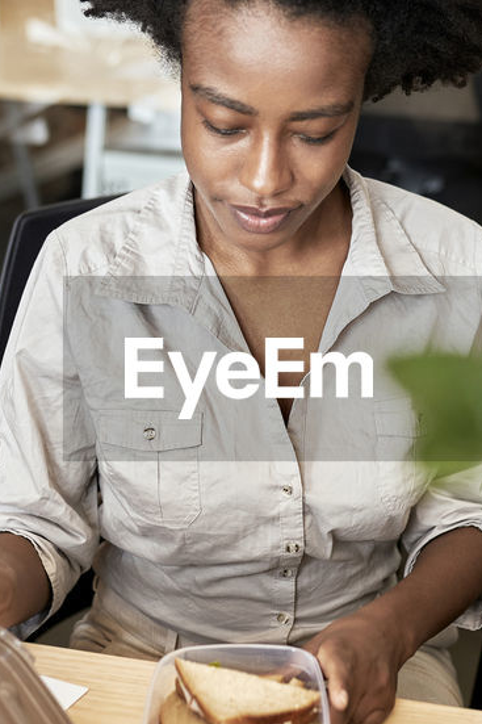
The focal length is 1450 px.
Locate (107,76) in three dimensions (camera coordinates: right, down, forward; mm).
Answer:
(-360, -766, 3887)

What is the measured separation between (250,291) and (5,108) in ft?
9.50

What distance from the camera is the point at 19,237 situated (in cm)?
144

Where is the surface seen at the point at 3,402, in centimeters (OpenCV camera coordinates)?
(-22, 4, 132)

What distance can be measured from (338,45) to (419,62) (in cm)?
17

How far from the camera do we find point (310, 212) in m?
1.30

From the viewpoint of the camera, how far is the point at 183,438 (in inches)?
51.3

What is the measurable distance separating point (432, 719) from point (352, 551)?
1.02ft

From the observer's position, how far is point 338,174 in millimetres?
1278

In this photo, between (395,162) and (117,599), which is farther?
(395,162)

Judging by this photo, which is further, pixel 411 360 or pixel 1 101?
pixel 1 101

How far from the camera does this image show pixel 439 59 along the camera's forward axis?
1.40 metres

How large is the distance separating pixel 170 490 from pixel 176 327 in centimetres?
15

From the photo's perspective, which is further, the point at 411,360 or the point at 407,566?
the point at 407,566

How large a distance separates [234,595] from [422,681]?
0.61 ft

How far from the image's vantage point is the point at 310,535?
1.30m

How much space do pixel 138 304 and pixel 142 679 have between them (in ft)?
1.24

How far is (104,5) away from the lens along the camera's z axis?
145 cm

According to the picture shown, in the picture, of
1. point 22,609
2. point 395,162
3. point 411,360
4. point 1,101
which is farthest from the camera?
point 1,101

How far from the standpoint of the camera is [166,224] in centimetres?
137

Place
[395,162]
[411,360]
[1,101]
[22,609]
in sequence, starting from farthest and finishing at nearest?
[1,101]
[395,162]
[22,609]
[411,360]

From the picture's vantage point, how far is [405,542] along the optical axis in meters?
1.38

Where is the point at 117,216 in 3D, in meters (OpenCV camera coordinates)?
(-0.12, -0.14, 1.38)
